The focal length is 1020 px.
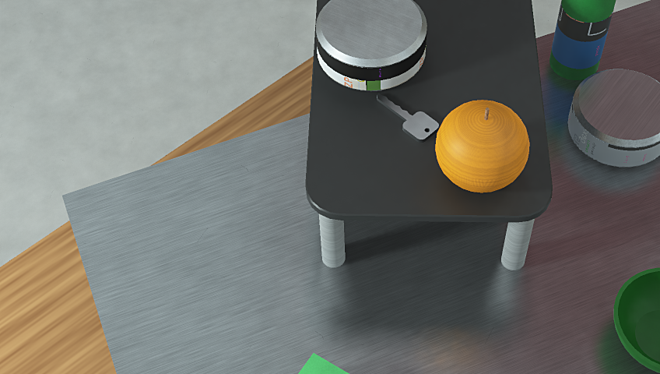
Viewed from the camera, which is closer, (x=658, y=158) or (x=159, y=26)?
(x=658, y=158)

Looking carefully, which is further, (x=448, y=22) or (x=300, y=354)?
(x=448, y=22)

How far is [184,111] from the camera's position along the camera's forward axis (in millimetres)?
1705

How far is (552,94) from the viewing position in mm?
896

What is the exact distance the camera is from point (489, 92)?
77.4 centimetres

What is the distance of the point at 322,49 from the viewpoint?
2.516ft

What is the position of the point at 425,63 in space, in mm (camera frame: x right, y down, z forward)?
(74, -96, 793)

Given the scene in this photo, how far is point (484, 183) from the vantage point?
68.7 centimetres

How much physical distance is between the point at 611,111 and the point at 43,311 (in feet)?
1.584

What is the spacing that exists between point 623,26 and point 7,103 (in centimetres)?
113.8

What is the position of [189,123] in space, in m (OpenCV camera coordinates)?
(-0.234, -0.106, 1.690)

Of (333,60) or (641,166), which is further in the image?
(641,166)

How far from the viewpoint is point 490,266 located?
0.795 metres

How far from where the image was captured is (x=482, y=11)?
82.4cm

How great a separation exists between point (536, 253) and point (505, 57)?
156 mm

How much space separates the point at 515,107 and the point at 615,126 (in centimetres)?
11.3

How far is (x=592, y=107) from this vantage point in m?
0.840

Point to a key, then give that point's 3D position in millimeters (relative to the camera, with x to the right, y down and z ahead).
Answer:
(412, 122), at (61, -48, 754)

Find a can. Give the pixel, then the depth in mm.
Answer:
(617,118), 833 mm
